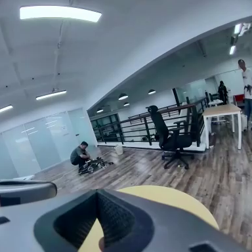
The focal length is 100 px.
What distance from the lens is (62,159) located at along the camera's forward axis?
371.7 cm

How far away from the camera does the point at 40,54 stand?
2.007 metres

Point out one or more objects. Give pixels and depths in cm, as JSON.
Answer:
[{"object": "round yellow worktop", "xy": [172, 197], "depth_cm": 39.1}]

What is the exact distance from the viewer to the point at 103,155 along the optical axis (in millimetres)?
3428

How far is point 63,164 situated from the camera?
11.453 ft

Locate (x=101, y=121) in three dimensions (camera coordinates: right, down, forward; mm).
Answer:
(-1316, -257, 5472)

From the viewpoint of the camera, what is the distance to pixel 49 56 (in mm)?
2265

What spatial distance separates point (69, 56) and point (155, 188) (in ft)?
13.270

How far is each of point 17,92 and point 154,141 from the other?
572.7 centimetres

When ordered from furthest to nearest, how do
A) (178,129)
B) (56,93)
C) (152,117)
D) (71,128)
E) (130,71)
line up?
(71,128) > (56,93) > (130,71) > (152,117) > (178,129)

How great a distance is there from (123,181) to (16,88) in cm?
505.0

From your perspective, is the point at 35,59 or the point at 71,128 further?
the point at 71,128

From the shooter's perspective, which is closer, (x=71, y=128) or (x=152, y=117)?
(x=152, y=117)

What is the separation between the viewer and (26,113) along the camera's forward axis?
3006 mm

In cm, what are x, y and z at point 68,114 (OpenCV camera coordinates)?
(-277.1, -64.3, 434.3)

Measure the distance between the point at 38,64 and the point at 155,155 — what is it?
455.5 centimetres

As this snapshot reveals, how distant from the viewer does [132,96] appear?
19.286ft

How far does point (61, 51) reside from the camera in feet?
7.680
